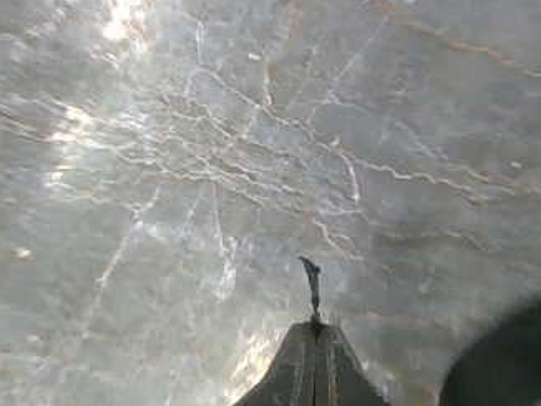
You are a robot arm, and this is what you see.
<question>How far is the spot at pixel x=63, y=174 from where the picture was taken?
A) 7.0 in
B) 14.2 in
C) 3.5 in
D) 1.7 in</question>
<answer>A</answer>
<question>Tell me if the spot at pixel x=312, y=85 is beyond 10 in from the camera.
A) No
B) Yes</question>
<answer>A</answer>
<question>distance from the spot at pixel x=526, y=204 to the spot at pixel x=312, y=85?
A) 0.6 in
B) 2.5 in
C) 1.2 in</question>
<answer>B</answer>
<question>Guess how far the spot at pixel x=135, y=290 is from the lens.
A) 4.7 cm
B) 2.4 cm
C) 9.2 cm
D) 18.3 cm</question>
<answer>D</answer>
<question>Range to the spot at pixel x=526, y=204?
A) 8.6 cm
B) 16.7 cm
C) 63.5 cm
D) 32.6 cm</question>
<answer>B</answer>
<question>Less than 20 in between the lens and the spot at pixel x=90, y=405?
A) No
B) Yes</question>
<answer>B</answer>
